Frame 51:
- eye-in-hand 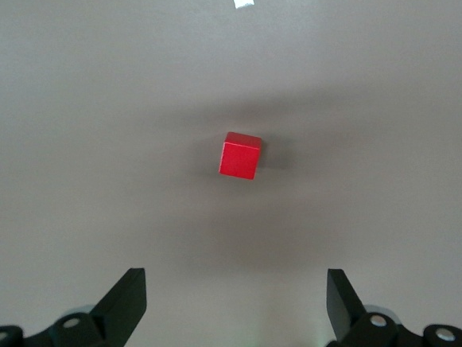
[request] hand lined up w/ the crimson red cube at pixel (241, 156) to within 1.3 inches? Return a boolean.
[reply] False
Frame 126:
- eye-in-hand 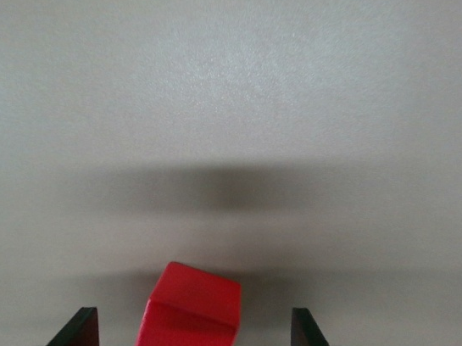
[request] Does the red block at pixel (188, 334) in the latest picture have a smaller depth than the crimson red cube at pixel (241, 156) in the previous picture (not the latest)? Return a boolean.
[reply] True
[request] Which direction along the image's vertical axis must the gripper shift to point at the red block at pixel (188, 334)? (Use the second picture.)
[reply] Down
